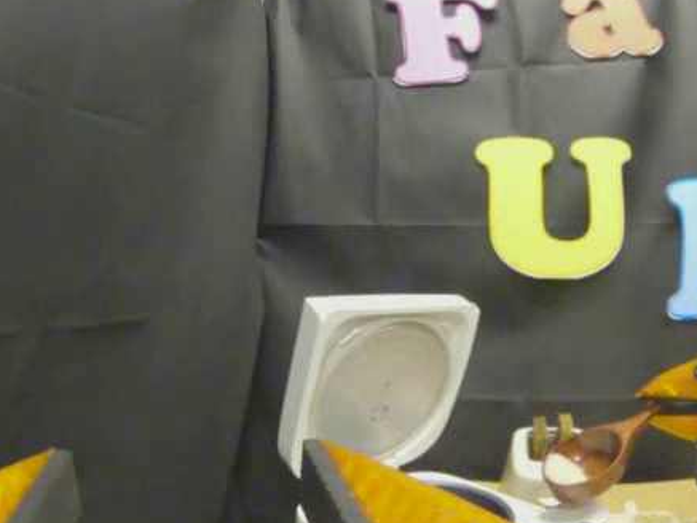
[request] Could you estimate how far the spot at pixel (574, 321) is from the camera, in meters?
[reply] roughly 1.059 m
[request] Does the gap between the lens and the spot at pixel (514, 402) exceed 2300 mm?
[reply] nope
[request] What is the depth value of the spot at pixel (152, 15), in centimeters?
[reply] roughly 94.6 cm
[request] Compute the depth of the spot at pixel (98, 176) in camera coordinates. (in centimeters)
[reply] roughly 81.0 cm
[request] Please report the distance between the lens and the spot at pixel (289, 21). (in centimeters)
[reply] roughly 142.5 cm
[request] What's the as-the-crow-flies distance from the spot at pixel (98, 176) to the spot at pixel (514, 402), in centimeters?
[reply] roughly 101.8 cm
